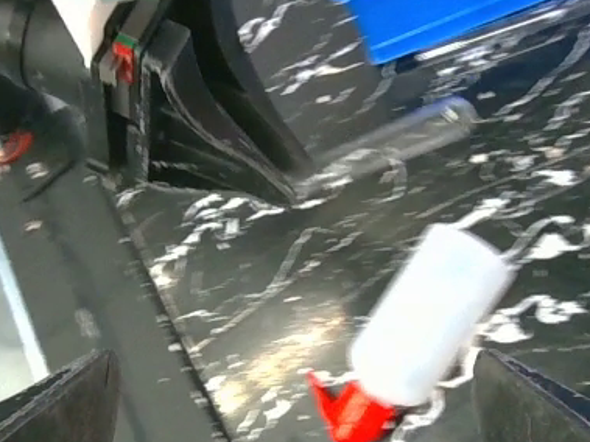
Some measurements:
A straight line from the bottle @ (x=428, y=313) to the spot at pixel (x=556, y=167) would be 141 millimeters long.
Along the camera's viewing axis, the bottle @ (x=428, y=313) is 354 millimeters out.
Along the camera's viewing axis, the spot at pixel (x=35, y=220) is 581 millimeters out.
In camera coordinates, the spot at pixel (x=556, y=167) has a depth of 407 millimeters.
